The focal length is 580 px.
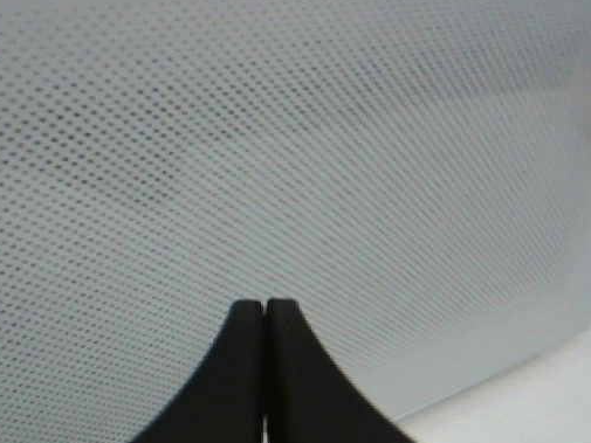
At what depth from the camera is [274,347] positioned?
0.319 ft

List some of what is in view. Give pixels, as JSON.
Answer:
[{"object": "door", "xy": [242, 113]}]

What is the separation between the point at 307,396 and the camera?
8.2 cm

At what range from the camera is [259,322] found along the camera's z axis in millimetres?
106

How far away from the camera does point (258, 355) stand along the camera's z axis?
9.5cm

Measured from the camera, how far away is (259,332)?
0.102 meters
